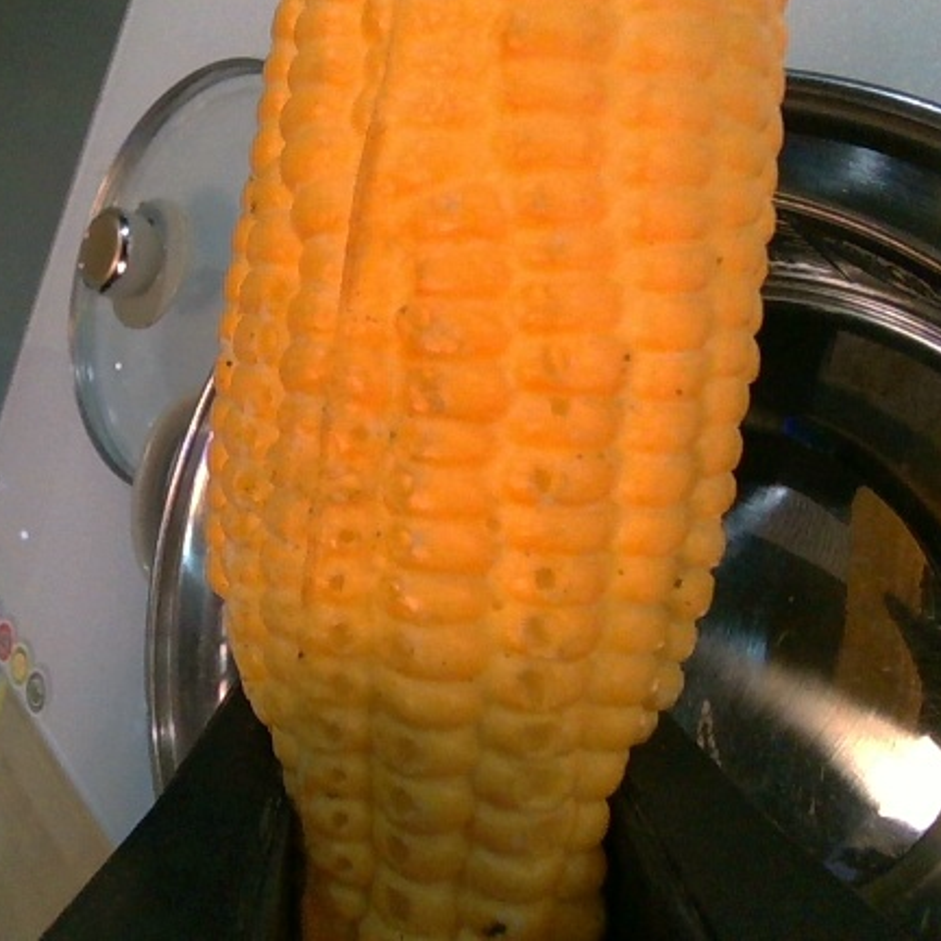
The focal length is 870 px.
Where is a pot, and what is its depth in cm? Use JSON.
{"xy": [896, 547], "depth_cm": 20.7}
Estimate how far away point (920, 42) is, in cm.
25.2
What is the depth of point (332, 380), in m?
0.068
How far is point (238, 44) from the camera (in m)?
0.470
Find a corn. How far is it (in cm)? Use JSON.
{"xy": [506, 441], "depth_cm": 6.4}
